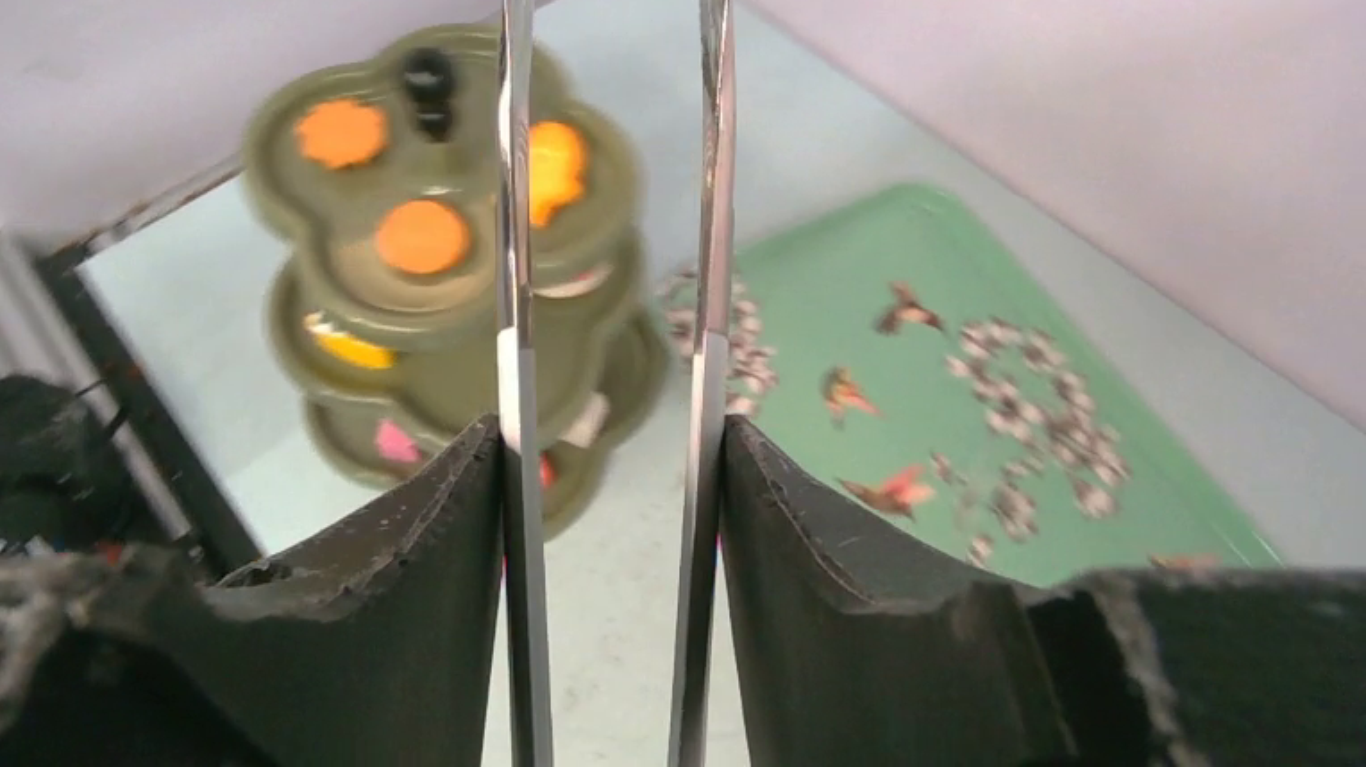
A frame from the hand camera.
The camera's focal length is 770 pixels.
**Question:** Would you mind estimating how wide the round orange pastry seen at x=342, y=127 is (millimetres)? No need to be exact. Tell me briefly.
**Answer:** Around 45 mm, I'd say.

**Question:** Range to the round orange pastry seen at x=342, y=127 (millimetres)? No need to be exact. Answer in a sentence.
**Answer:** The round orange pastry seen at x=342, y=127 sits about 401 mm away.

**Question:** How far back from the lens is the floral tray seen at x=921, y=378 (millimetres)? No need to be exact. Answer in a sentence.
**Answer:** The camera is 624 mm from the floral tray seen at x=921, y=378.

